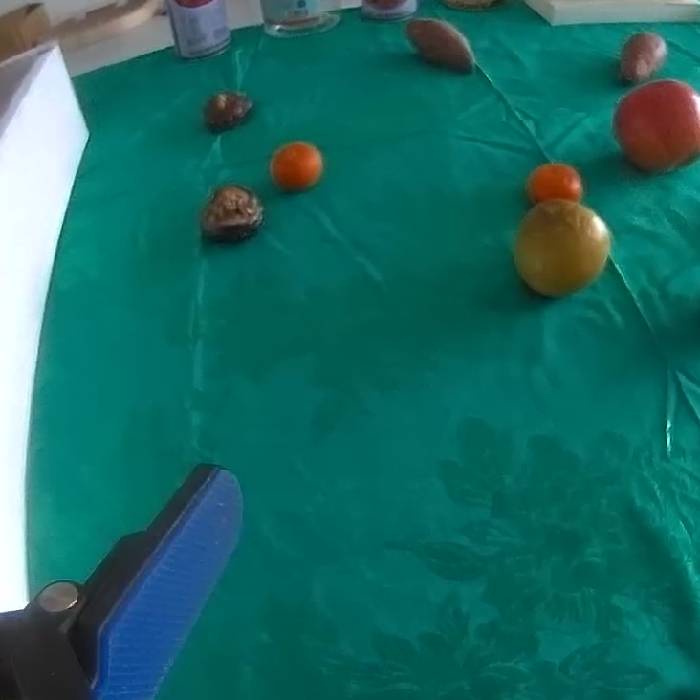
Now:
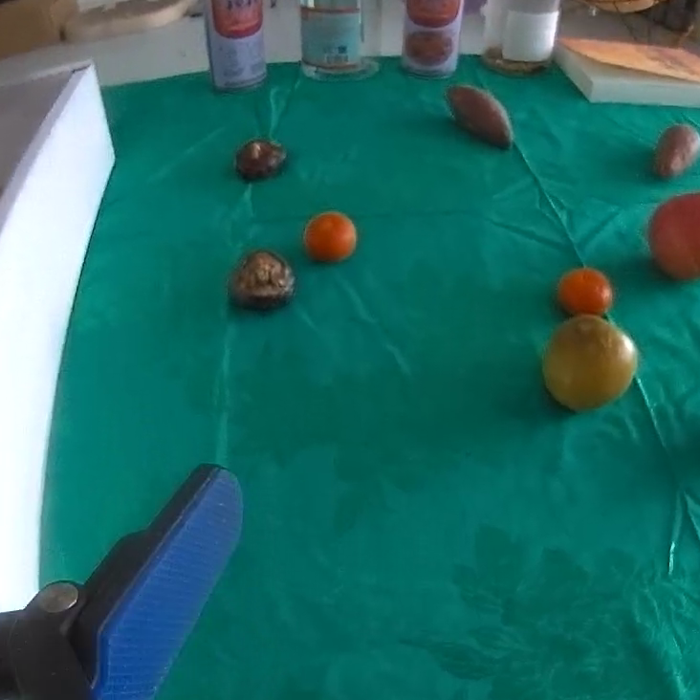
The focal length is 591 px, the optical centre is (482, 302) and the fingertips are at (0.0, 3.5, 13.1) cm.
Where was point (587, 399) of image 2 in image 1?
[562, 283]
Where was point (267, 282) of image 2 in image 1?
[235, 212]
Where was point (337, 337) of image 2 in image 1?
[308, 256]
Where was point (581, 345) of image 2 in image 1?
[549, 227]
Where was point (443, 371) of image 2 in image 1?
[416, 276]
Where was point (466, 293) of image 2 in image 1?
[436, 203]
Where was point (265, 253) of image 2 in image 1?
[232, 187]
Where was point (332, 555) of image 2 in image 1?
[312, 464]
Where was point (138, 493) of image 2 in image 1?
[119, 426]
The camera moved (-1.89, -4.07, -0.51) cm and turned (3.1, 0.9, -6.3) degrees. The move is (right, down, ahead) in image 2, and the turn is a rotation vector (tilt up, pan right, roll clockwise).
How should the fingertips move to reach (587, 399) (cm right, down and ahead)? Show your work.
Match in image 1: (562, 283)
Lens distortion: small
With the camera's turn undone = (562, 283) rotated by (-3.1, -0.9, 6.3) degrees = (552, 323)
Disparity in y = 323 - 399 = -76 px
Pixels from centre = 323 - 302 = 21 px
Depth = (focal length × move down - pixels from centre × move ahead) / disparity = (591 × (-4.07) - 21 × (-0.51)) / (-76) = (-2405.37 - (-10.71)) / (-76) = -2394.66 / (-76) = 31.5 cm
Right of the camera = (x - centre x) × depth / focal length = (587 - 482) × 31.5 / 591 = 5.6 cm
Down from the camera = (y - centre y) × depth / focal length = (399 - 302) × 31.5 / 591 = 5.2 cm
Offset = (right, down, depth) - fingertips = (5.6, 5.2, 31.5) - (0.0, 3.5, 13.1) = (5.6, 1.7, 18.4) cm
Would the fingertips close on that exact spot? no
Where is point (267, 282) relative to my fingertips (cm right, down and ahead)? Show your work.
Match in image 1: (235, 212)
Lens distortion: too large to triangulate
Depth by eye ≈ 33.8 cm
Right of the camera ≈ -12.9 cm
Down from the camera ≈ -1.2 cm
Offset = (right, down, depth) - fingertips = (-12.9, -1.2, 33.8) - (0.0, 3.5, 13.1) = (-12.9, -4.7, 20.7) cm
Would the fingertips close on that exact spot? no
